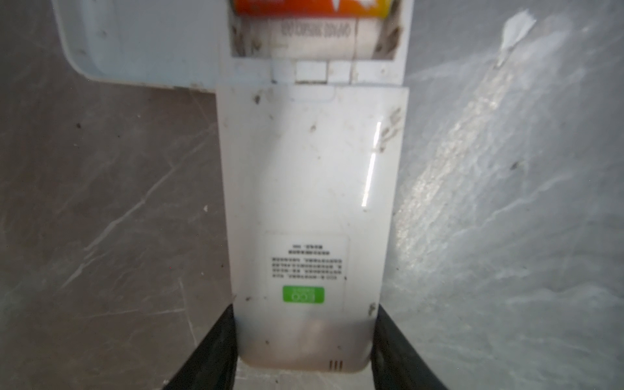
the spot at [76, 370] distance from viewpoint:
7 inches
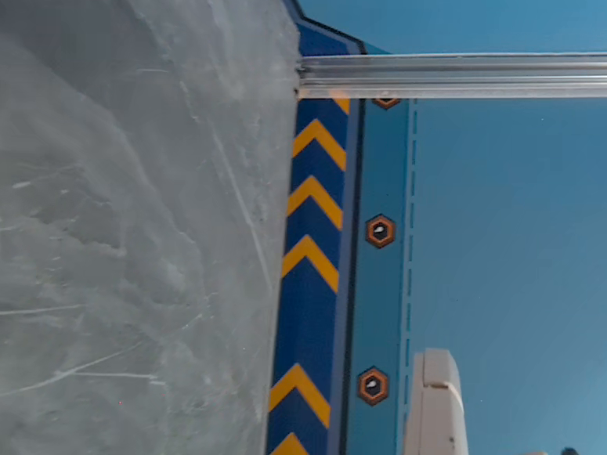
the spot at [318, 29] distance from viewpoint:
29 inches
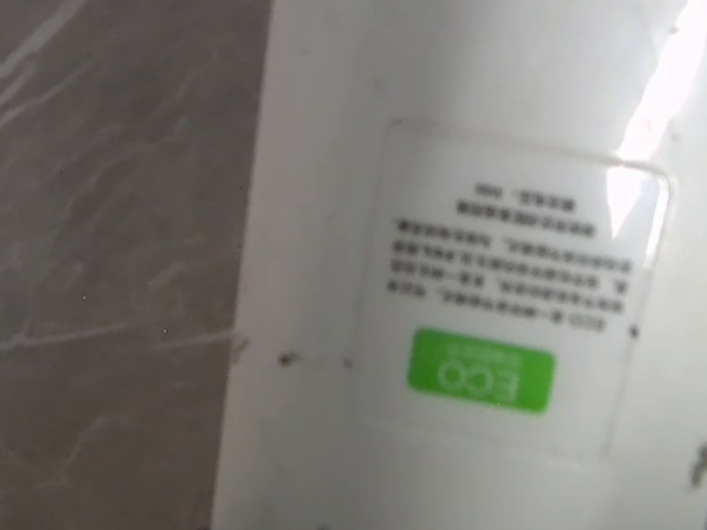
the spot at [178, 82] distance from viewpoint:
4 inches
